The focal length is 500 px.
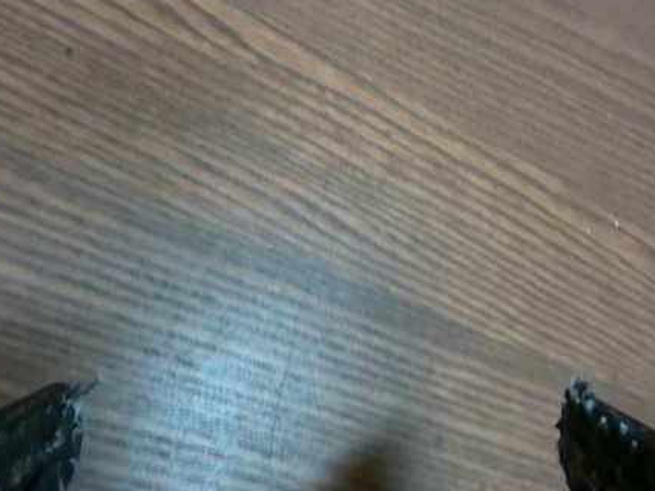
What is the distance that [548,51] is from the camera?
226mm

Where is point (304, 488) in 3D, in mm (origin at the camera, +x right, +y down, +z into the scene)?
(-5, 56, 115)

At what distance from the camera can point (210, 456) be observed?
0.11m

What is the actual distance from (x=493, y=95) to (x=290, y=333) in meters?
0.13

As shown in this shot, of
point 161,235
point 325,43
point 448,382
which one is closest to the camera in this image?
point 161,235

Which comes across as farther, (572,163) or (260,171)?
(572,163)

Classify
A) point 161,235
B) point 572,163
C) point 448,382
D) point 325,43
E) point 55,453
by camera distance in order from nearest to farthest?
1. point 55,453
2. point 161,235
3. point 448,382
4. point 325,43
5. point 572,163

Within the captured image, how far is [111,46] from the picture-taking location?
130 mm

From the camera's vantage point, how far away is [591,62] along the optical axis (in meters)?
0.24

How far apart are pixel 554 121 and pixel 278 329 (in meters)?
0.15

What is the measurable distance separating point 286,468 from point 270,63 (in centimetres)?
11.4

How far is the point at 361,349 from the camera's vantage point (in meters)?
0.13

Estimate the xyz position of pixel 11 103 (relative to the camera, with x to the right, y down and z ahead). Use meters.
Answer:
(-0.074, -0.033, 0.115)

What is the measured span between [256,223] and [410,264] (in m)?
0.05

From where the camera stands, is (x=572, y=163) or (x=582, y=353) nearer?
(x=582, y=353)

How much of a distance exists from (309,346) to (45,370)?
0.06m

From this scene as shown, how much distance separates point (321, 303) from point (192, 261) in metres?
0.04

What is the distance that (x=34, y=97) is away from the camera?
117mm

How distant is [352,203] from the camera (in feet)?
0.48

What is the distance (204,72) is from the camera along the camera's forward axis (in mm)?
140

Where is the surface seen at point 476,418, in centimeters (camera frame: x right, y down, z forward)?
(4.2, 4.9, 14.2)

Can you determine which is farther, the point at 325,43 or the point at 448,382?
the point at 325,43

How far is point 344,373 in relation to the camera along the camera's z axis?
12.9cm
